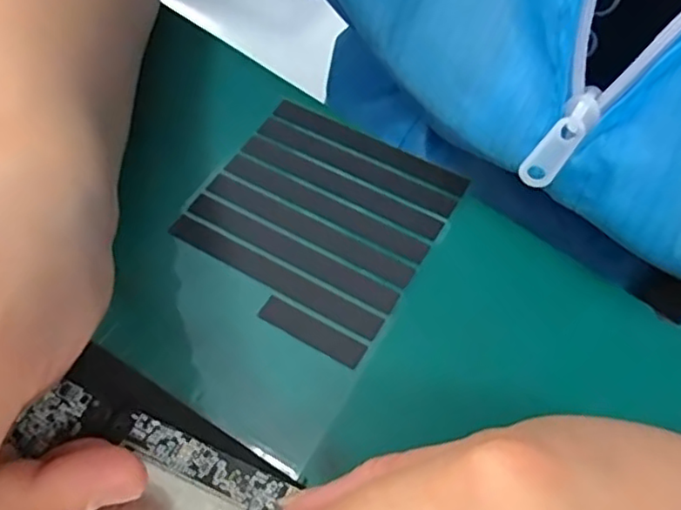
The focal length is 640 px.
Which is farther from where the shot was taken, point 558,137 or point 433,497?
point 558,137

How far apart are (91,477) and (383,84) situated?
259 millimetres

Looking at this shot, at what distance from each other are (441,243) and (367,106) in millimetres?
135

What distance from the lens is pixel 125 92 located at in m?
0.245

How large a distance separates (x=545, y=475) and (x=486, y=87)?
0.143 m

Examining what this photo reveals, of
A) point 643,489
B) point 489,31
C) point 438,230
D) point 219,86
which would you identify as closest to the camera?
point 643,489

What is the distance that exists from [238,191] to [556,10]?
13.9 cm

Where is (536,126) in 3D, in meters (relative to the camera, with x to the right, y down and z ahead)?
(0.063, -0.041, 0.206)

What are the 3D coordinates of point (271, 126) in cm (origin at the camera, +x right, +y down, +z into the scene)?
(-3.0, -5.6, 27.7)

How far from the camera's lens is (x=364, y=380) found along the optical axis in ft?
0.706

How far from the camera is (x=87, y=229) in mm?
162

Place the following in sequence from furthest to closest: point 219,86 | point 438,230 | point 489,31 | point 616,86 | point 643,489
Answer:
point 219,86, point 438,230, point 489,31, point 616,86, point 643,489

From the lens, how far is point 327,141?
27.4cm

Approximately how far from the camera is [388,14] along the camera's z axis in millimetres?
240

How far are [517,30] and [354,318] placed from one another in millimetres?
111

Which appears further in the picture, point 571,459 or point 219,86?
point 219,86

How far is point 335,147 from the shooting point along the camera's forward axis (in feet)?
0.893

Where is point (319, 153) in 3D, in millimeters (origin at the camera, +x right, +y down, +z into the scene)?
(-9, -43, 272)

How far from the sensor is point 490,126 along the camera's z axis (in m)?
0.223

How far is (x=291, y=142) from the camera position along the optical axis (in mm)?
274

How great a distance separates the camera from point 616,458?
12.7 cm

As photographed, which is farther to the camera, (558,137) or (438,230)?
(438,230)

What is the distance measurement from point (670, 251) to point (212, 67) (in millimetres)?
204
